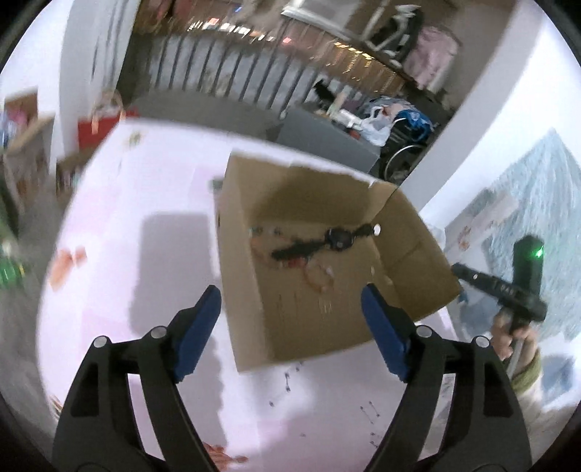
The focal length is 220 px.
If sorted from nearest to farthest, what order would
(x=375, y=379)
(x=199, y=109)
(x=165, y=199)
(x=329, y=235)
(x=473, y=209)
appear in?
(x=375, y=379)
(x=165, y=199)
(x=329, y=235)
(x=473, y=209)
(x=199, y=109)

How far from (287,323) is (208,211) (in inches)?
7.67

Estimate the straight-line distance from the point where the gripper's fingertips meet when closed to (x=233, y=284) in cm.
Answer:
9.6

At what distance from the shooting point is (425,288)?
29.9cm

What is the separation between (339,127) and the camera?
1.110 m

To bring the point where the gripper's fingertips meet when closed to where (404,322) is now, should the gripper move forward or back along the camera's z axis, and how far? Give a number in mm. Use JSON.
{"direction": "back", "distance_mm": 51}

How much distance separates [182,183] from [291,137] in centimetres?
101.7

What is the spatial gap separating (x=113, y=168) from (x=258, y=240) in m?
0.290

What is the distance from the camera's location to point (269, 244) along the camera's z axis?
1.033 feet

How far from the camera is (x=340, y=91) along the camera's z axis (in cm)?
196.3

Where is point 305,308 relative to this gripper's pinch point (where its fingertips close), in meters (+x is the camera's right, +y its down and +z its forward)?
(0.017, 0.063, 0.145)

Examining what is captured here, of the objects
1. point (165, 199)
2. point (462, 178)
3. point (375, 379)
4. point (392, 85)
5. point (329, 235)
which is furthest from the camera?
point (392, 85)

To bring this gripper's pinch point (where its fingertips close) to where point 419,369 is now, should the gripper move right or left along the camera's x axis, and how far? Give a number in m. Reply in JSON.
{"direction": "right", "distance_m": 0.042}

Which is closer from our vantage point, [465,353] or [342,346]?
[465,353]

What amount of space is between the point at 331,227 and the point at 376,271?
0.112 meters

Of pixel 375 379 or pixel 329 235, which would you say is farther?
pixel 329 235

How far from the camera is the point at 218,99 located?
179.4 centimetres

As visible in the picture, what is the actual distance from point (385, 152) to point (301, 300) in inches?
68.48

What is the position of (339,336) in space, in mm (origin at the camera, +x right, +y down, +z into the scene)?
(63, 137, 268)

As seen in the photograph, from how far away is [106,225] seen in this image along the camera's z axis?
0.225m

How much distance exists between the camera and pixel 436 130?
4.529 feet

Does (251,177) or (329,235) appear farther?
(329,235)

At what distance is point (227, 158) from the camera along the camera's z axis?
41.9 centimetres

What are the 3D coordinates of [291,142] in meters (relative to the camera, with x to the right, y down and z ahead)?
(-0.004, -0.522, 1.233)

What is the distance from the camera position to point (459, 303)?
1.255 metres

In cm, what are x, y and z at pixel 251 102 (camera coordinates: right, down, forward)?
(-41.3, -131.9, 196.6)

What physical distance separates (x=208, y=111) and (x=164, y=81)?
732mm
